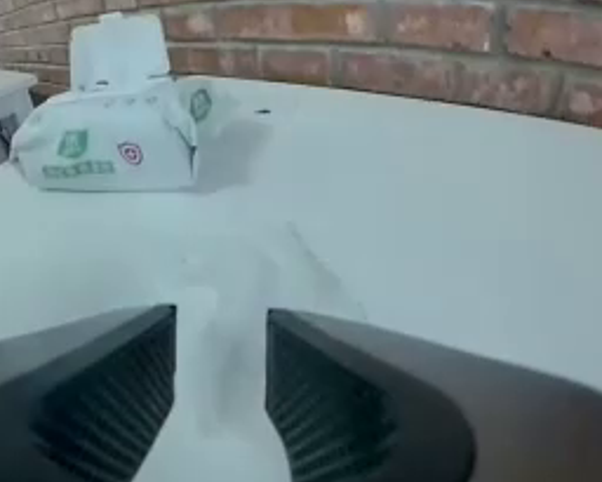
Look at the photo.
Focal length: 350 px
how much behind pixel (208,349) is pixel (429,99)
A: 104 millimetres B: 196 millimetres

B

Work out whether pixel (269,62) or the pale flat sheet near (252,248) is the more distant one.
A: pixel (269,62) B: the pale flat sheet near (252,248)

A

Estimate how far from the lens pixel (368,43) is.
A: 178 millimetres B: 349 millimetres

B

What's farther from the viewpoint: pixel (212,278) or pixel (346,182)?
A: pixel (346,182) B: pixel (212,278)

A

